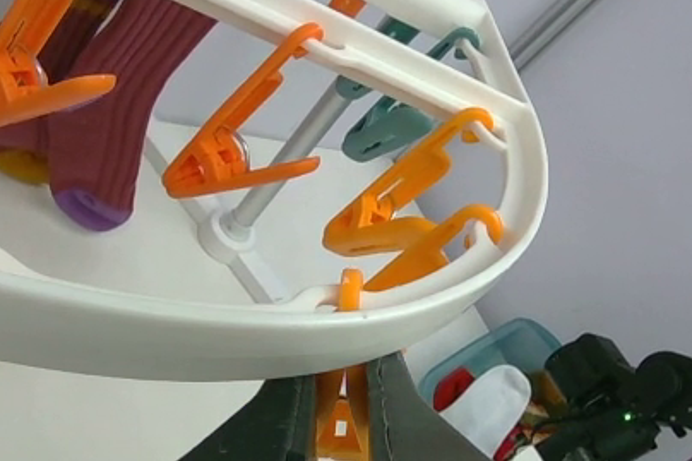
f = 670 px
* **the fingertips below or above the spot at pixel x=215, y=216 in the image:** below
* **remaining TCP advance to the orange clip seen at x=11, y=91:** 0.079m
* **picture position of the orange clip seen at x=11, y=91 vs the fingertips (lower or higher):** higher
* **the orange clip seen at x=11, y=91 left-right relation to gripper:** left
